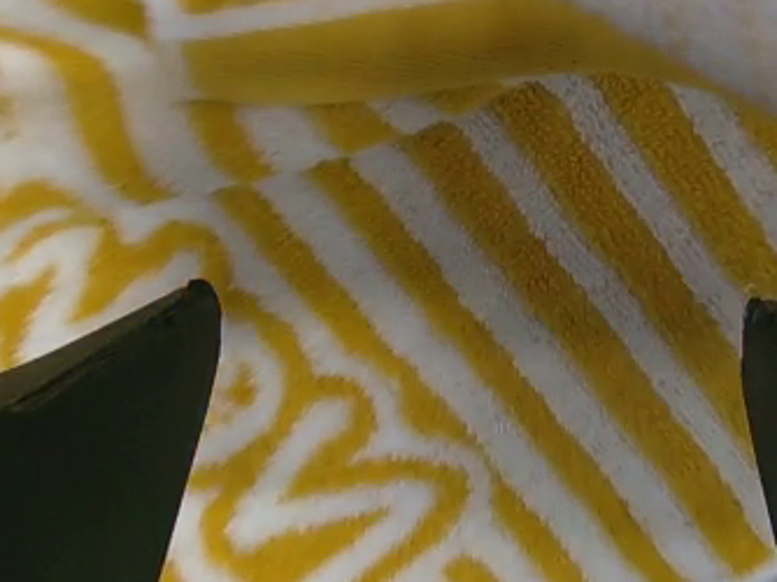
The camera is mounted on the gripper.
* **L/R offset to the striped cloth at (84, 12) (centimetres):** 6 to the left
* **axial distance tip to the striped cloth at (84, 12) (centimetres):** 4
